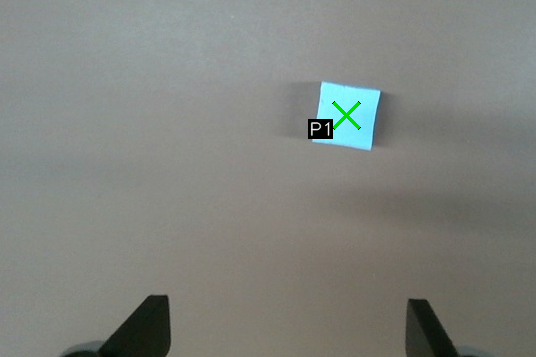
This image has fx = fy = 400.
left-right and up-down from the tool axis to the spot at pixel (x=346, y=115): 0.042 m to the right / 0.094 m up
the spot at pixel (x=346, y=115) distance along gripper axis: 0.243 m
